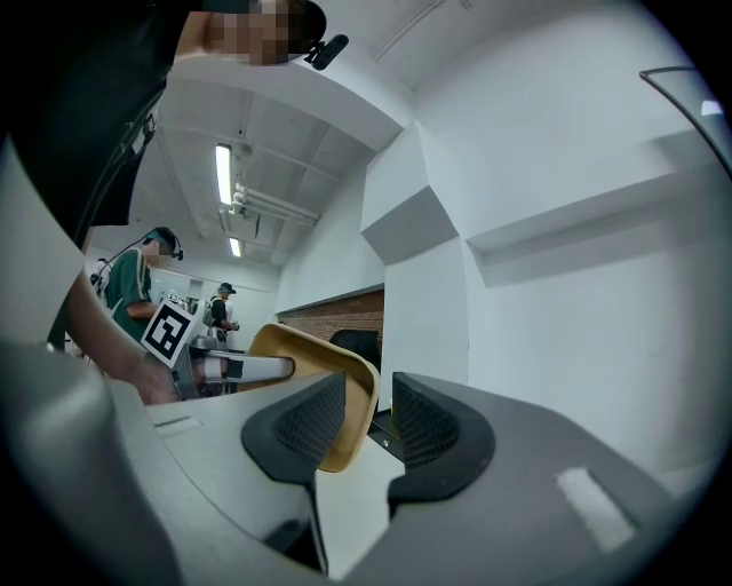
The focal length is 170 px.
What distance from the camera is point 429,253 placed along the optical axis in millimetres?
645

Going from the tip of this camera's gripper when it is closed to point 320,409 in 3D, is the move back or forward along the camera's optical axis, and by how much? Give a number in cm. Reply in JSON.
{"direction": "back", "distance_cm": 2.2}

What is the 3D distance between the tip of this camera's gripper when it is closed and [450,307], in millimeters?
510

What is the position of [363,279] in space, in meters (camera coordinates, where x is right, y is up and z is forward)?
(-0.032, 0.069, 1.136)

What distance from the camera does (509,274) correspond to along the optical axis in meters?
0.523

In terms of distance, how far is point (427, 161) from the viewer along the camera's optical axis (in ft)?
1.748

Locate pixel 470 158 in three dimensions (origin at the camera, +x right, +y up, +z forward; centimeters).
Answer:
(43.9, 56.4, 56.8)

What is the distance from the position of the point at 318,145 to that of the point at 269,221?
2.057m

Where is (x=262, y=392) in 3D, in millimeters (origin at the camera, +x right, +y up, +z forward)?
(-57, -55, 76)

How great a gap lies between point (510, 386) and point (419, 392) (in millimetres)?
643

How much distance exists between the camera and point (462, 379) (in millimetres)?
444

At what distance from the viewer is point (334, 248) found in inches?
67.16

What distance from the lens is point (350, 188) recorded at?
174.0 centimetres

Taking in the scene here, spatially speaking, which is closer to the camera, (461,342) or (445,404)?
(445,404)

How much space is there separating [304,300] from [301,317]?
2.092 ft

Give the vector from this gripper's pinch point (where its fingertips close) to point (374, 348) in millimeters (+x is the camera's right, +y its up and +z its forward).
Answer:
(44, -274, 831)

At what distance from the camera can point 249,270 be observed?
434.6 cm

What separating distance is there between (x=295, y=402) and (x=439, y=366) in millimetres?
560

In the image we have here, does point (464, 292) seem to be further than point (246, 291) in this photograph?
No

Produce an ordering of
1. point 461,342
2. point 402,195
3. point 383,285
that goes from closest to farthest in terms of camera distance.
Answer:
point 461,342, point 402,195, point 383,285

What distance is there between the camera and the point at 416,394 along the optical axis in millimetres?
84

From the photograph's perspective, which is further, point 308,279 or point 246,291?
point 246,291

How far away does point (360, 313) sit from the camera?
1.317m

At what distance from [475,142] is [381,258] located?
2.310 ft

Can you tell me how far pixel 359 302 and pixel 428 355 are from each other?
846 millimetres

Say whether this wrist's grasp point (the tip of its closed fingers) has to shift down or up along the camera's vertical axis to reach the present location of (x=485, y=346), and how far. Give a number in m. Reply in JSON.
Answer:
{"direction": "down", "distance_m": 0.137}

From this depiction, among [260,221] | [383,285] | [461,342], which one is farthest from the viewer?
[260,221]
